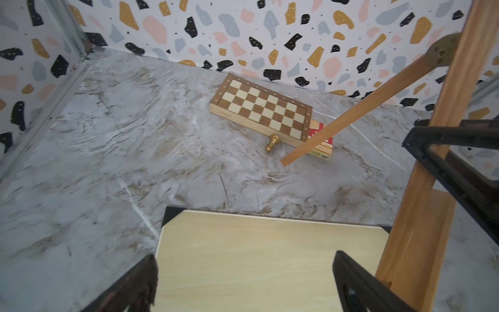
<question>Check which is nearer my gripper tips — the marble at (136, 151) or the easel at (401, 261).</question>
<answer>I'd say the easel.</answer>
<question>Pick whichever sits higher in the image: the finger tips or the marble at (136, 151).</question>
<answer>The marble at (136, 151) is higher in the image.</answer>
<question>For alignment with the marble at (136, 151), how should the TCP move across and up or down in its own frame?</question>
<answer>Shift 21.3 cm left and 4.6 cm down.</answer>
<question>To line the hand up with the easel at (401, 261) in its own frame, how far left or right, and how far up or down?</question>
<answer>Go 13.3 cm right and 5.1 cm down.</answer>
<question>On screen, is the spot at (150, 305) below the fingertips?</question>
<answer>Yes.</answer>
